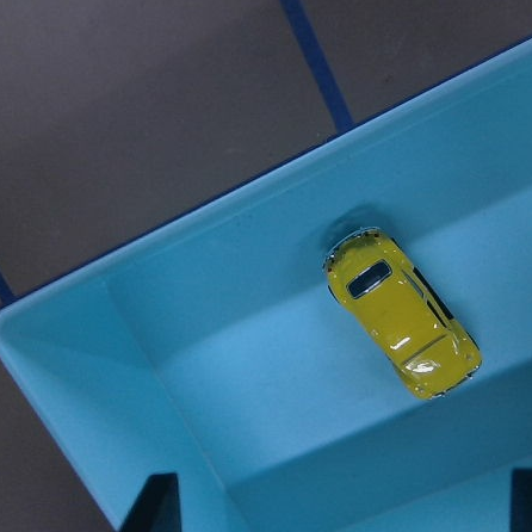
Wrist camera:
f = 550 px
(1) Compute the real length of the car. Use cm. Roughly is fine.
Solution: 11 centimetres.
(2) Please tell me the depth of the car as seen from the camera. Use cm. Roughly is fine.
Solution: 30 centimetres.
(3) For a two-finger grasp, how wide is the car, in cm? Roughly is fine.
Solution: 5 centimetres.
